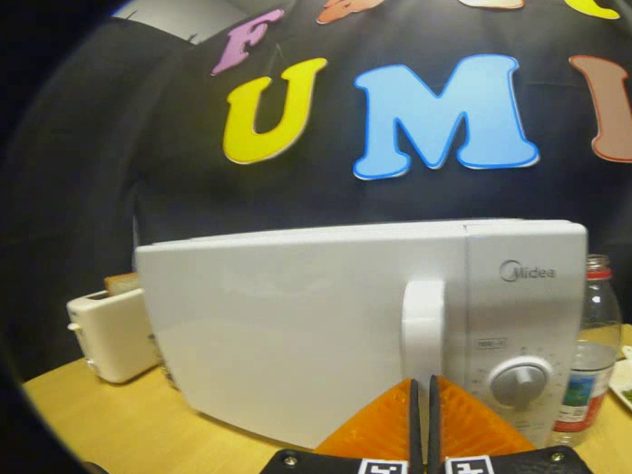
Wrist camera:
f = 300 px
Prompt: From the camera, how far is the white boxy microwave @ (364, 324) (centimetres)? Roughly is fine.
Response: Around 17 centimetres.

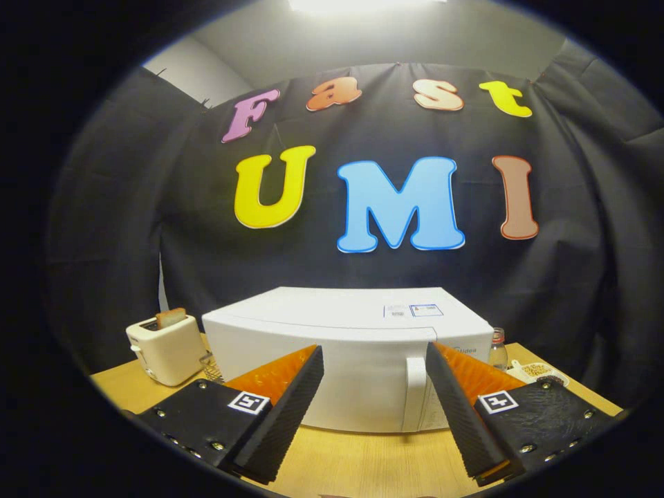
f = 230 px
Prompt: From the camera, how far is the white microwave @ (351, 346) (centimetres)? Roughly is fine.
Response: Around 23 centimetres.

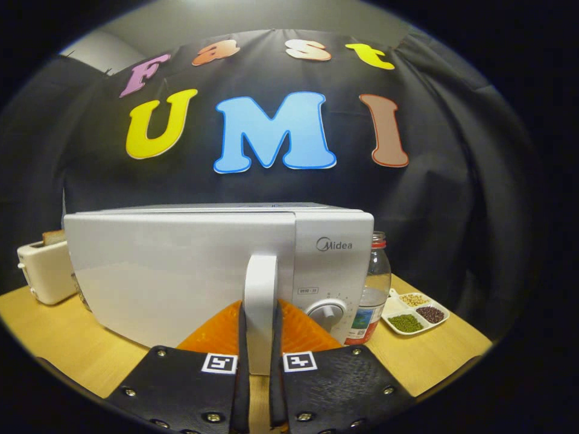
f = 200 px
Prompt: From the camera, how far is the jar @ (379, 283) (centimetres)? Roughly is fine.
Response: Around 21 centimetres.

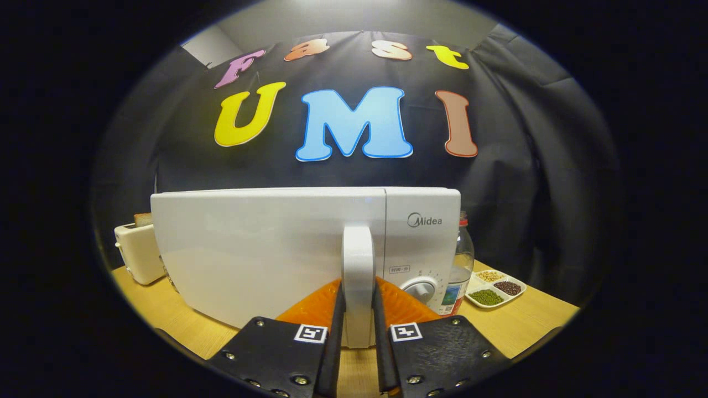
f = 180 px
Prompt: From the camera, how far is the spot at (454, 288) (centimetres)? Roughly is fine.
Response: Around 18 centimetres.

